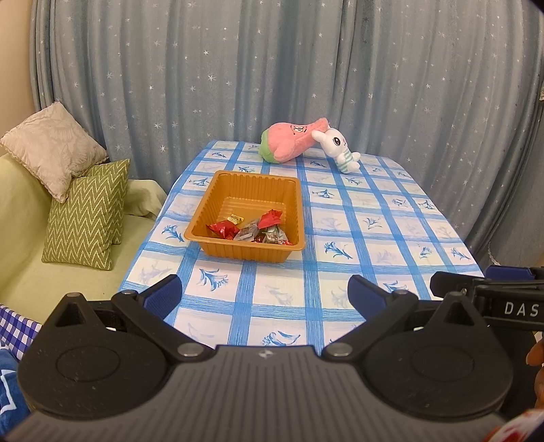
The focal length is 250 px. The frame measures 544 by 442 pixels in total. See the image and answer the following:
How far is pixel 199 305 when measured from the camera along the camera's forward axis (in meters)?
0.386

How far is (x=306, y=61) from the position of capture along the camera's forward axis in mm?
862

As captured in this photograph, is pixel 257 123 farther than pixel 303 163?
Yes

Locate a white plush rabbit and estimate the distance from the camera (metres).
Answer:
(335,146), 0.756 metres

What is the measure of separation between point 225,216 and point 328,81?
2.154ft

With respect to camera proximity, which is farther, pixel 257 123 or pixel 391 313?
pixel 257 123

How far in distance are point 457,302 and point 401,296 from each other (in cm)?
2.3

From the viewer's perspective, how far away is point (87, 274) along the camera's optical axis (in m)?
0.771

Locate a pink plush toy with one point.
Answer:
(289, 145)

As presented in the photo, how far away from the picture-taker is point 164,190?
119.4 cm

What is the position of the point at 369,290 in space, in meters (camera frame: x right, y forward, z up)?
(0.049, 0.108, -0.035)

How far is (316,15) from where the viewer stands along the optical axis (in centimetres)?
70.0

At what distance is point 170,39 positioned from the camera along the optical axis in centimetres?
79.9

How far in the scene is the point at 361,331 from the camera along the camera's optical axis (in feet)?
0.218

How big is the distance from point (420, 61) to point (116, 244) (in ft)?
4.936

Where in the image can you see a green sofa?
(20, 238)

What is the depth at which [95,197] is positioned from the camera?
0.812 meters

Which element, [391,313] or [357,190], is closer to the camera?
[391,313]

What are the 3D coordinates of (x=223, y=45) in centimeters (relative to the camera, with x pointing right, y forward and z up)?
(-16.0, 81.4, 65.7)

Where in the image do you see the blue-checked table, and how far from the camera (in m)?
(374, 218), 0.623 m

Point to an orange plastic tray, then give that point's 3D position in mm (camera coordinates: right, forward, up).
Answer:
[218, 190], at (-113, 604, 59)

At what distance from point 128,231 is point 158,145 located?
410 mm
